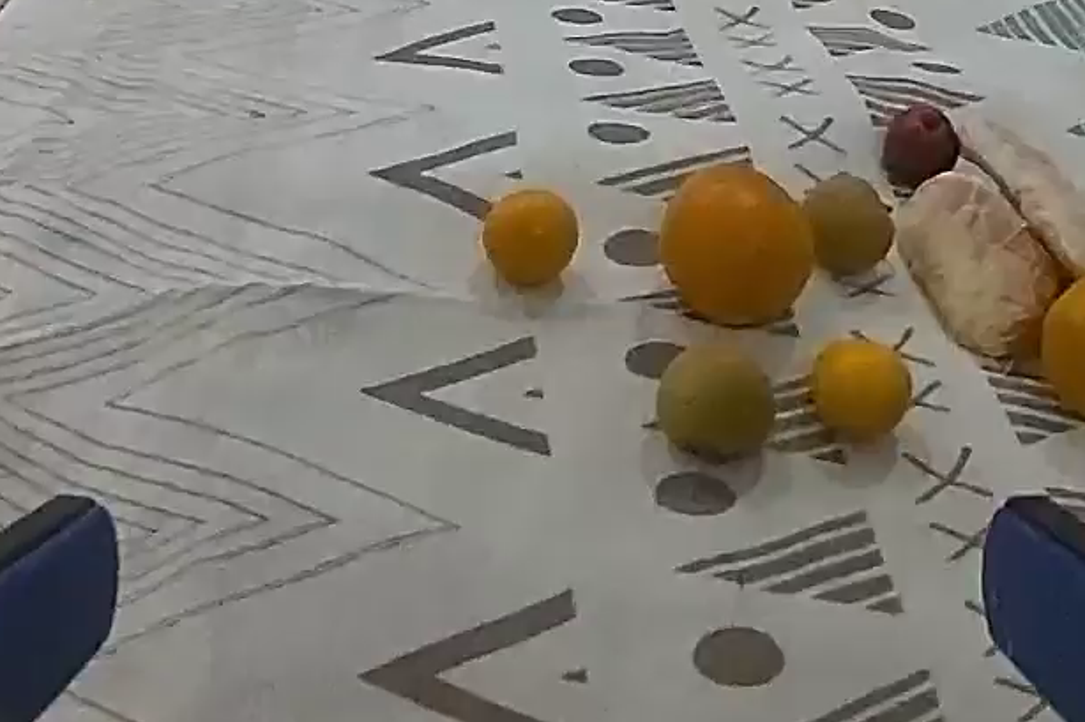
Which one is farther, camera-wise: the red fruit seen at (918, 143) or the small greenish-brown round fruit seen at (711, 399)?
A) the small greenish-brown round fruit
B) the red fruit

B

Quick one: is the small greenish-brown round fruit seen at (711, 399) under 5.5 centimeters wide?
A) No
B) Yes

B

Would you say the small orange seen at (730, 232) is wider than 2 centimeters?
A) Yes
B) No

A

